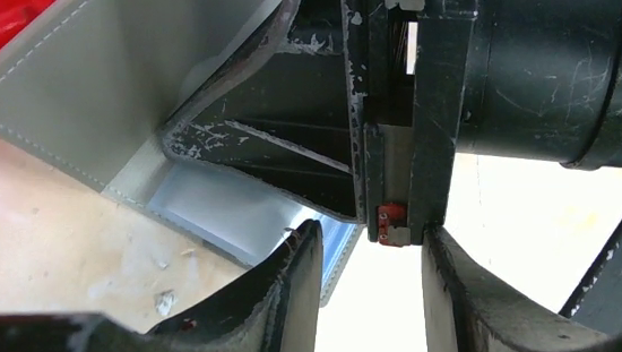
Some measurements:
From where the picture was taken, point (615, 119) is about 10.2 cm away.
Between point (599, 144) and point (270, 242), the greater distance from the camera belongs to point (270, 242).
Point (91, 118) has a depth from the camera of 15.3 cm.
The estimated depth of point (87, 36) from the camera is 13.7 cm.
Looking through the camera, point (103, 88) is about 15.0 cm away.
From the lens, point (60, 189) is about 17.6 cm away.
